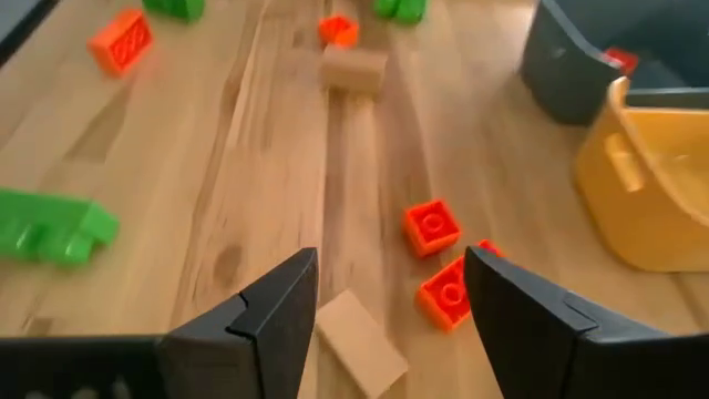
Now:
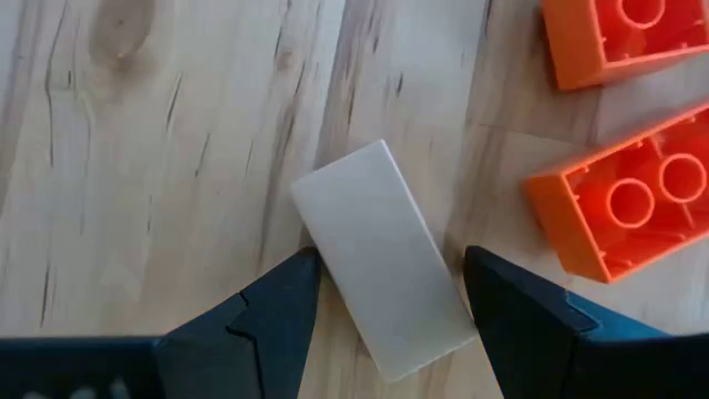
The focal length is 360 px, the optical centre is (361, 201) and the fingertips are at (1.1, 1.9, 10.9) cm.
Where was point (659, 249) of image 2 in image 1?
[466, 310]
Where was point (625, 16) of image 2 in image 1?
[427, 227]
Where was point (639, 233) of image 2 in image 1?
[457, 305]
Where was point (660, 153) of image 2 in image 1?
[457, 272]
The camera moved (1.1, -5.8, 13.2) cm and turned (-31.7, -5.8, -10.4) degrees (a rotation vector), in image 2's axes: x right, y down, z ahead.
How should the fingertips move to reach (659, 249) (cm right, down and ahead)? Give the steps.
Match in image 1: (466, 310)
Lens distortion: small
With the camera's turn undone = (466, 310) rotated by (31.7, 5.8, 10.4) degrees = (501, 128)
Parallax in x = 501 - 659 = -158 px
Pixels from centre = 501 - 361 = 140 px
Depth = (focal length × move right - pixels from centre × move ahead) / parallax = (360 × 1.1 - 140 × 13.2) / (-158) = (396 - 1848) / (-158) = -1452 / (-158) = 9.2 cm
Right of the camera = (x - centre x) × depth / focal length = (659 - 361) × 9.2 / 360 = 7.6 cm
Down from the camera = (y - centre y) × depth / focal length = (249 - 201) × 9.2 / 360 = 1.2 cm
Offset = (right, down, depth) - fingertips = (7.6, 1.2, 9.2) - (1.1, 1.9, 10.9) = (6.5, -0.7, -1.7) cm
Between the fingers? no
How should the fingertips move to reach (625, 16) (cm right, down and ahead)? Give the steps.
Match in image 1: (427, 227)
Lens distortion: small
With the camera's turn undone = (427, 227) rotated by (31.7, 5.8, 10.4) degrees = (490, 30)
Parallax in x = 490 - 625 = -135 px
Pixels from centre = 490 - 361 = 129 px
Depth = (focal length × move right - pixels from centre × move ahead) / parallax = (360 × 1.1 - 129 × 13.2) / (-135) = (396 - 1702.8) / (-135) = -1306.8 / (-135) = 9.7 cm
Right of the camera = (x - centre x) × depth / focal length = (625 - 361) × 9.7 / 360 = 7.1 cm
Down from the camera = (y - centre y) × depth / focal length = (16 - 201) × 9.7 / 360 = -5.0 cm
Offset = (right, down, depth) - fingertips = (7.1, -5.0, 9.7) - (1.1, 1.9, 10.9) = (6.0, -6.9, -1.2) cm
Between the fingers? no
